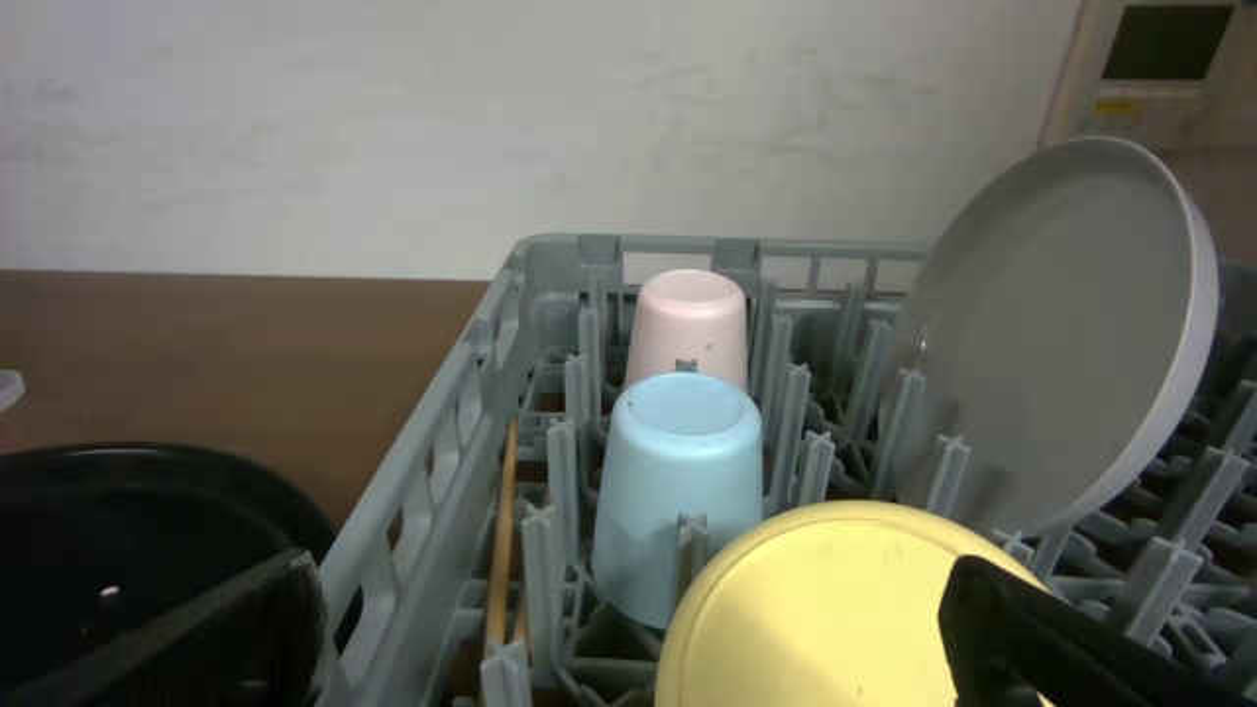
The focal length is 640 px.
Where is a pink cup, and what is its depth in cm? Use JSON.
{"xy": [692, 303], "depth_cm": 33.3}
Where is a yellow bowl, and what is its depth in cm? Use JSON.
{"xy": [806, 621], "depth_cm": 18.2}
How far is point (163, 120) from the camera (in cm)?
57.7
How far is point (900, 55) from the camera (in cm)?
51.8
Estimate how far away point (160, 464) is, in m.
0.367
